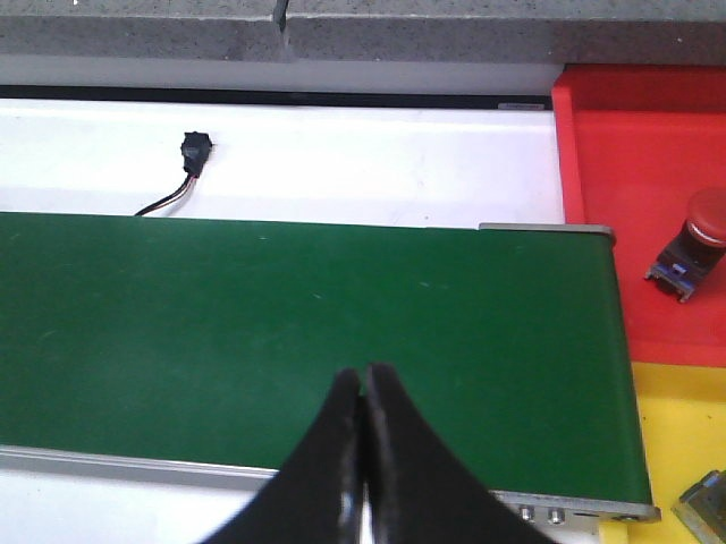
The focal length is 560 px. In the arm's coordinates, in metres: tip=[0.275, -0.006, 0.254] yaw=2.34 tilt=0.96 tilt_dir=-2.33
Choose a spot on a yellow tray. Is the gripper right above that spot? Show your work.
Yellow tray: pixel (682, 399)
Spot straight below the gripper: (398, 539)
Offset right in the image ≈ 0.171 m
Offset up in the image ≈ 0.081 m
Image right, in the arm's axes = (cos(yaw), sin(yaw)) = (cos(2.34), sin(2.34)) = (-0.696, 0.718)
Image up, in the arm's axes = (-sin(yaw), cos(yaw)) = (-0.718, -0.696)
Move = offset right * image right + offset up * image up = 0.171 * (-0.696, 0.718) + 0.081 * (-0.718, -0.696) = (-0.177, 0.066) m
Target = tip + move = (0.275, -0.006) + (-0.177, 0.066) = (0.098, 0.060) m
Length of the move = sqrt((-0.177)^2 + 0.066^2) = 0.189 m
Lined up (within 0.02 m)? 0.189 >= 0.02, so no
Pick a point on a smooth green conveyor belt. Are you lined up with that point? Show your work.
Smooth green conveyor belt: pixel (162, 339)
Spot straight below the gripper: (398, 539)
Offset right in the image ≈ -0.126 m
Offset up in the image ≈ 0.103 m
Image right, in the arm's axes = (cos(yaw), sin(yaw)) = (cos(2.34), sin(2.34)) = (-0.696, 0.718)
Image up, in the arm's axes = (-sin(yaw), cos(yaw)) = (-0.718, -0.696)
Move = offset right * image right + offset up * image up = -0.126 * (-0.696, 0.718) + 0.103 * (-0.718, -0.696) = (0.014, -0.162) m
Target = tip + move = (0.275, -0.006) + (0.014, -0.162) = (0.289, -0.168) m
Length of the move = sqrt(0.014^2 + (-0.162)^2) = 0.163 m
Lined up (within 0.02 m)? 0.163 >= 0.02, so no
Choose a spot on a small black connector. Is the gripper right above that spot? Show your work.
Small black connector: pixel (197, 144)
Spot straight below the gripper: (398, 539)
Offset right in the image ≈ -0.154 m
Offset up in the image ≈ 0.308 m
Image right, in the arm's axes = (cos(yaw), sin(yaw)) = (cos(2.34), sin(2.34)) = (-0.696, 0.718)
Image up, in the arm's axes = (-sin(yaw), cos(yaw)) = (-0.718, -0.696)
Move = offset right * image right + offset up * image up = -0.154 * (-0.696, 0.718) + 0.308 * (-0.718, -0.696) = (-0.114, -0.325) m
Target = tip + move = (0.275, -0.006) + (-0.114, -0.325) = (0.161, -0.331) m
Length of the move = sqrt((-0.114)^2 + (-0.325)^2) = 0.344 m
Lined up (within 0.02 m)? 0.344 >= 0.02, so no
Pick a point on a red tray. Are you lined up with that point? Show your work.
Red tray: pixel (641, 129)
Spot straight below the gripper: (398, 539)
Offset right in the image ≈ 0.207 m
Offset up in the image ≈ 0.298 m
Image right, in the arm's axes = (cos(yaw), sin(yaw)) = (cos(2.34), sin(2.34)) = (-0.696, 0.718)
Image up, in the arm's axes = (-sin(yaw), cos(yaw)) = (-0.718, -0.696)
Move = offset right * image right + offset up * image up = 0.207 * (-0.696, 0.718) + 0.298 * (-0.718, -0.696) = (-0.358, -0.059) m
Target = tip + move = (0.275, -0.006) + (-0.358, -0.059) = (-0.083, -0.065) m
Length of the move = sqrt((-0.358)^2 + (-0.059)^2) = 0.363 m
Lined up (within 0.02 m)? 0.363 >= 0.02, so no
